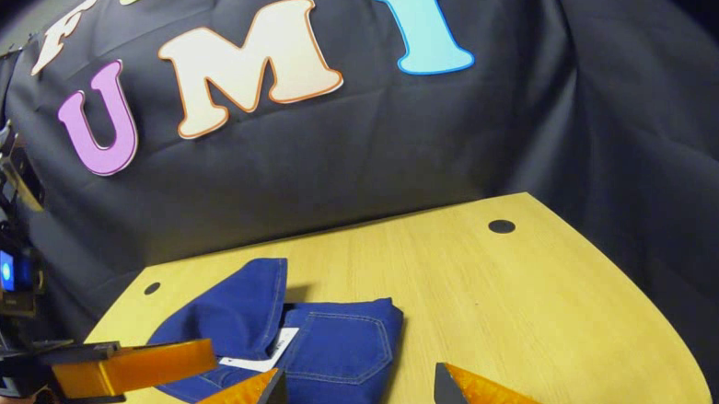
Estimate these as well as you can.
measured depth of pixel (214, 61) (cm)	52.9
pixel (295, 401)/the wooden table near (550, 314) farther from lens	wooden table near (550, 314)
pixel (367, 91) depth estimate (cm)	58.4
